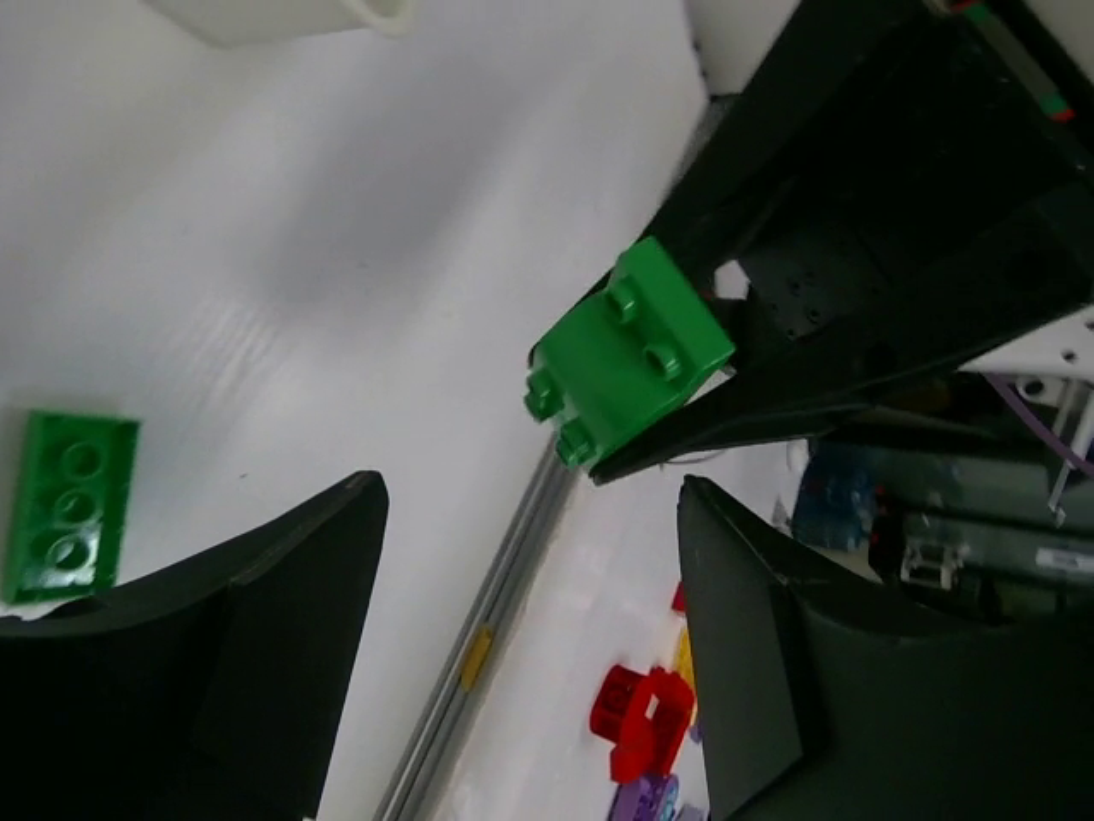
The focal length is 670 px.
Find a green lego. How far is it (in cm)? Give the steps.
Location: (77, 457)
Edges: (56, 597), (83, 416)
Size in pixels = √((83 - 56)² + (597 - 416)²) = 183 px
Real size ≈ 6.1 cm
Depth = focal length · real size / size in pixels = 670 · 6.1 / 183 = 22.3 cm
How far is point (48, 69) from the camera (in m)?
0.214
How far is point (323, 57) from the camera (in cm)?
29.6
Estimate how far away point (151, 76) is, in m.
0.238
